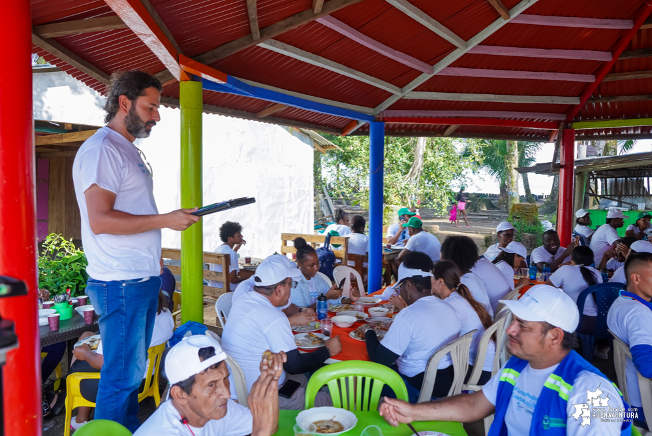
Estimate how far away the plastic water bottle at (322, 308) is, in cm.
407.4
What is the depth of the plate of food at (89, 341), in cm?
348.0
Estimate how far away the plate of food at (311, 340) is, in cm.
336.3
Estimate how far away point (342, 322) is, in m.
3.760
